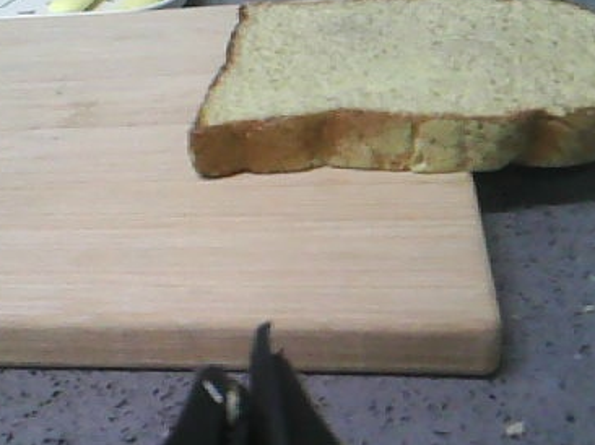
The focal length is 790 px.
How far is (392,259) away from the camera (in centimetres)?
21.0

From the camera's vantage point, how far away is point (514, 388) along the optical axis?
192 millimetres

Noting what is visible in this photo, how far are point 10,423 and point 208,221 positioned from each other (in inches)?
3.04

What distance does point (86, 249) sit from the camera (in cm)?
22.4

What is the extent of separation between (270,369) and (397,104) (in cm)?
15.2

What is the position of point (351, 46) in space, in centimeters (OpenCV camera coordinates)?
(2.0, -6.5, 29.3)

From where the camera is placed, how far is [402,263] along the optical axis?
208 millimetres

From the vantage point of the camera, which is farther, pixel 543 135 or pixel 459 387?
pixel 543 135

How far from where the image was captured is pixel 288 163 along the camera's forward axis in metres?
0.252

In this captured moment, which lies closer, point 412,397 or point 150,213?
point 412,397

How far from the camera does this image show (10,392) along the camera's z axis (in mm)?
202

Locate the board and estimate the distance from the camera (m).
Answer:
(90, 208), 0.243 m

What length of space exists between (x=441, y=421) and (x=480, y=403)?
11 millimetres

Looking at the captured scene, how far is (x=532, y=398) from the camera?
0.189m

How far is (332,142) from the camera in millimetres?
249

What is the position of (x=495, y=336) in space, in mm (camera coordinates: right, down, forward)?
(46, 27, 190)

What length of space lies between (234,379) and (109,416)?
96 mm

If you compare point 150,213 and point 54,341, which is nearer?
point 54,341
